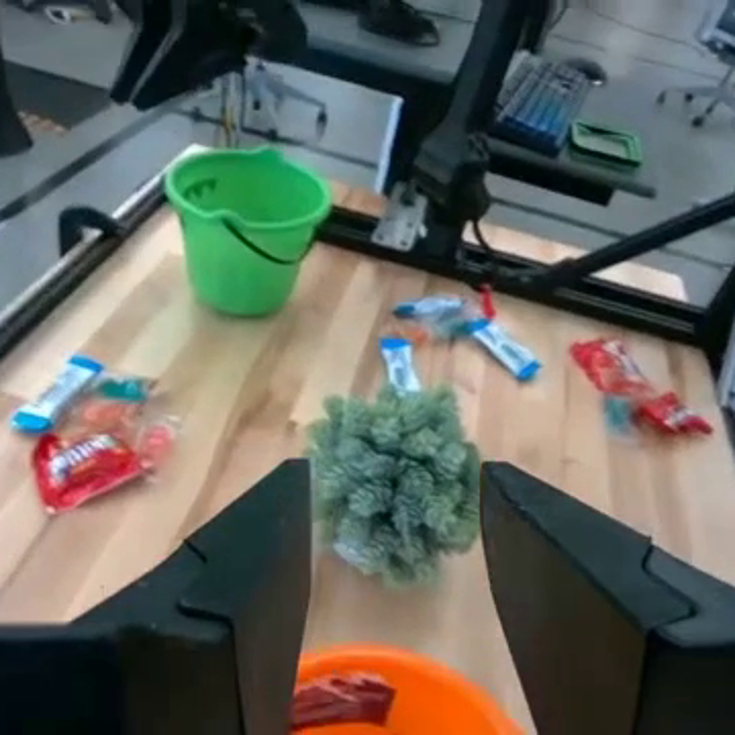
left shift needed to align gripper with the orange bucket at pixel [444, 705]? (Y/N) N
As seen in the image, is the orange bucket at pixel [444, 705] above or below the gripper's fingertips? below
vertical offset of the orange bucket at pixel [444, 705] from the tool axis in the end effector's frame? 0.211 metres down
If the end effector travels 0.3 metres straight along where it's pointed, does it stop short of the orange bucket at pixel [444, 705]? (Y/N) N
